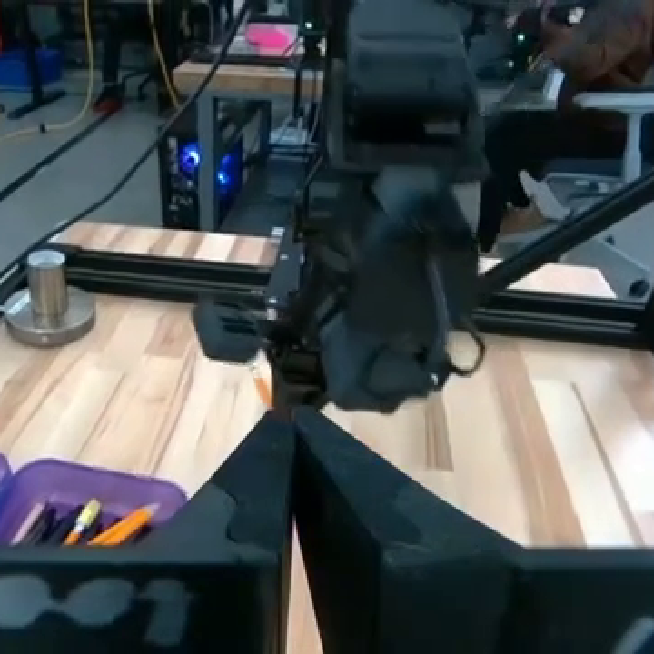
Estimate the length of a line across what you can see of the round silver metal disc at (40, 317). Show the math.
True size ~ 9.3 cm
Endpoints: (4, 319), (93, 315)
Size in the image = sqrt((93 - 4)**2 + (319 - 315)**2) = 89 px
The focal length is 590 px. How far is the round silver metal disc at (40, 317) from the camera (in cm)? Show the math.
Distance from the camera = focal length * true size / size in the image = 590 * 9.3 / 89 = 61.7 cm
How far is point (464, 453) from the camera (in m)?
0.508
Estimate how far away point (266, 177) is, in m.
2.987
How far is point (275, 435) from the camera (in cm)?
9.2
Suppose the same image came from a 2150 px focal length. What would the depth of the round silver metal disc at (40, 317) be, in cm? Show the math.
Distance from the camera = focal length * true size / size in the image = 2150 * 9.3 / 89 = 224.7 cm
